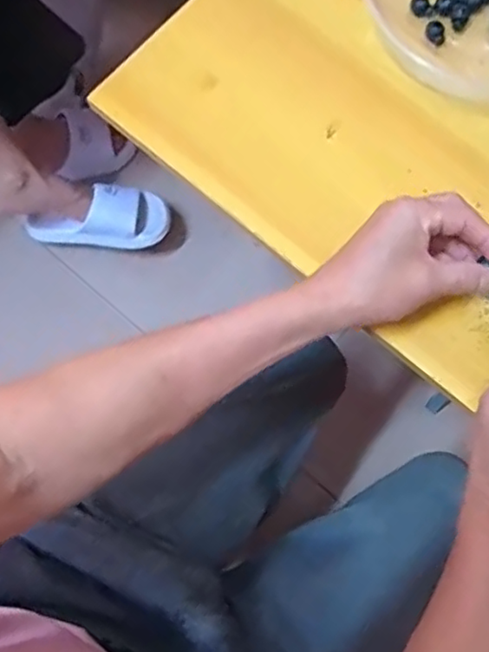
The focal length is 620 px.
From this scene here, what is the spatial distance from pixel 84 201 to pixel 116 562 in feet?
2.019

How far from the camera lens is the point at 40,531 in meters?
0.482

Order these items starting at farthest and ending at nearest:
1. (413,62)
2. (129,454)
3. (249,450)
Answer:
1. (249,450)
2. (413,62)
3. (129,454)

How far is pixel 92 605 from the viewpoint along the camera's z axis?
0.456 metres

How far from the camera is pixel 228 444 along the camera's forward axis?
590 millimetres

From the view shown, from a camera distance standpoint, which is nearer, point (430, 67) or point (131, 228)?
point (430, 67)

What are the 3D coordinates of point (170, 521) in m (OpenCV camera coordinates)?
(-0.064, 0.170, 0.534)

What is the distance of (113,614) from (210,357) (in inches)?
8.50

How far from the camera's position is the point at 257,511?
0.587 meters

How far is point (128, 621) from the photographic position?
45.4 centimetres

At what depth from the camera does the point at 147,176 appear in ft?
3.550

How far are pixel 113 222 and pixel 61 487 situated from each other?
62.5 cm

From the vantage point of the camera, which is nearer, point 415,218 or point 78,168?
point 415,218

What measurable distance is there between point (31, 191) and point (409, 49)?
579mm

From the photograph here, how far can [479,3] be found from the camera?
0.528 m

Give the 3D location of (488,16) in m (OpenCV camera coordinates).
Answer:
(0.204, -0.256, 0.526)

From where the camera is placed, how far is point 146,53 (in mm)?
528

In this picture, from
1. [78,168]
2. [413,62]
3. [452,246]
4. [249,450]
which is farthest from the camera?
[78,168]

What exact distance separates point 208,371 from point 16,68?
672mm

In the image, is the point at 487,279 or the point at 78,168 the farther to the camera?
the point at 78,168

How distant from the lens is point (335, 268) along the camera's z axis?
421mm

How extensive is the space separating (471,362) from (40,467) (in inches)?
12.03

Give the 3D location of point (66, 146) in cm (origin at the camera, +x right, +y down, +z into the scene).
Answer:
(-27.5, -27.5, 102.6)
